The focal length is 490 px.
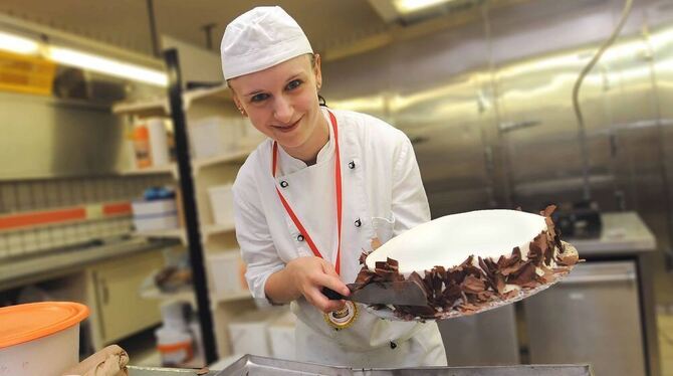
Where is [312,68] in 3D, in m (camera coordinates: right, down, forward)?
(-0.04, -0.22, 0.93)

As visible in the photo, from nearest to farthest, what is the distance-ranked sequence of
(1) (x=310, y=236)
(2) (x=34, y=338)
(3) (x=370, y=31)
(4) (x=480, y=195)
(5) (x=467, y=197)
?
(2) (x=34, y=338), (1) (x=310, y=236), (3) (x=370, y=31), (5) (x=467, y=197), (4) (x=480, y=195)

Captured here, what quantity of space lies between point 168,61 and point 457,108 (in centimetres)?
179

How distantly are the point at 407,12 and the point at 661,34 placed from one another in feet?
5.20

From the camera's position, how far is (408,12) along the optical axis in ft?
8.15

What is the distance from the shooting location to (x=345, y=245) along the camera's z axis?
100cm

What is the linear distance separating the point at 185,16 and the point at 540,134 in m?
2.52

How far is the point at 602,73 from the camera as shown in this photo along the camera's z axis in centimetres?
299

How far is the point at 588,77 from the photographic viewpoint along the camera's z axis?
3.02 m

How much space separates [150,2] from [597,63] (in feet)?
8.83

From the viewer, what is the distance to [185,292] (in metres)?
2.54

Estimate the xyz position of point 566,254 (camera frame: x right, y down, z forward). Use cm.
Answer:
(36, 11, 78)

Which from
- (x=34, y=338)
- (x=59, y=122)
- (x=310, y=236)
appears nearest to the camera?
(x=34, y=338)

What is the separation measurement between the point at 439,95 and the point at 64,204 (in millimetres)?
2951

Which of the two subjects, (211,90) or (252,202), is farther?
(211,90)

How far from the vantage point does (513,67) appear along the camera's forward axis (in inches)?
126

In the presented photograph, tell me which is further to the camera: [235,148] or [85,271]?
[85,271]

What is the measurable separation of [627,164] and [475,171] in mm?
979

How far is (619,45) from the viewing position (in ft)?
9.72

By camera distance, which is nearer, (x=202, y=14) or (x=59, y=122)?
(x=202, y=14)

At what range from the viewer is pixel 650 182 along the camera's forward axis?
2.96 m

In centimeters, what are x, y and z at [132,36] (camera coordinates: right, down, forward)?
(-83, -61, 199)

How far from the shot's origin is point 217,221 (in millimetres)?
2422
